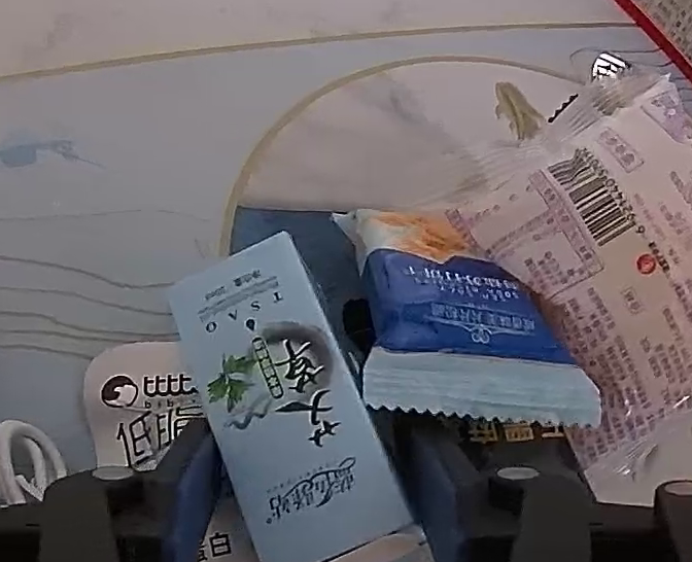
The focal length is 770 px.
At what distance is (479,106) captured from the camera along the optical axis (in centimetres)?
31.2

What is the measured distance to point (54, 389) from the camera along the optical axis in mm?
195

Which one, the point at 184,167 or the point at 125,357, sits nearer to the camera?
the point at 125,357

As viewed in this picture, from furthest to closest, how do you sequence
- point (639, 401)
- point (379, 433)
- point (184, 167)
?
point (184, 167), point (639, 401), point (379, 433)

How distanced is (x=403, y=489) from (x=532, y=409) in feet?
0.12

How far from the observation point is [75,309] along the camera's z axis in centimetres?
21.1

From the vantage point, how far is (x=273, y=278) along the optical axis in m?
0.17

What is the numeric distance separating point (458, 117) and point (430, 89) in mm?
19

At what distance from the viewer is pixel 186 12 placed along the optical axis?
310 millimetres

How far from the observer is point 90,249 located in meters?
0.23

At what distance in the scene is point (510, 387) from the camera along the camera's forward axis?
0.525 ft

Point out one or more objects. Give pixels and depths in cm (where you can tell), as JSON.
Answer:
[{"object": "clear printed wrapper", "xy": [632, 268]}, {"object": "coiled white cable", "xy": [25, 458]}, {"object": "blue crinkled snack packet", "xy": [457, 324], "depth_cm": 17.1}, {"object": "tall light-blue paper carton", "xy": [287, 401], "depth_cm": 15.2}]

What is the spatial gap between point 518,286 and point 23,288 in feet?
0.45

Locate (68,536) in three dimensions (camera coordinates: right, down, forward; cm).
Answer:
(-3.3, 3.1, 8.5)

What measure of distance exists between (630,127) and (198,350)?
0.407ft

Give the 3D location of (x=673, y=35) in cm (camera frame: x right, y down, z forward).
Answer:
(17.9, -13.1, 37.7)

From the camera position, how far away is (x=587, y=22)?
38.5 centimetres
